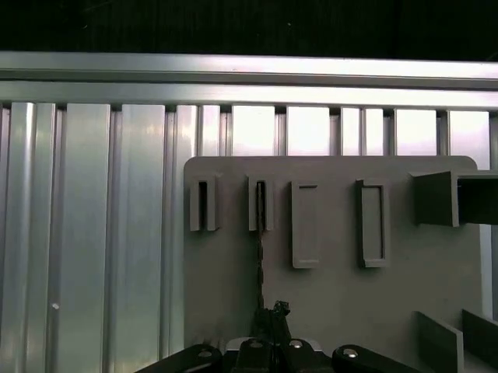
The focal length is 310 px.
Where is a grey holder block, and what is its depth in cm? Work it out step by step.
Pixel: (372, 192)
Edge pixels: (373, 179), (373, 266)
Apparent size = 266 - 179 = 87 px
Physical size ≈ 5.7 cm
Distance = focal length · physical size / apparent size = 310 · 5.7 / 87 = 20.3 cm
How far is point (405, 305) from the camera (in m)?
0.21
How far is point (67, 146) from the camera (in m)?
0.22
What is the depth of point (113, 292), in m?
0.21
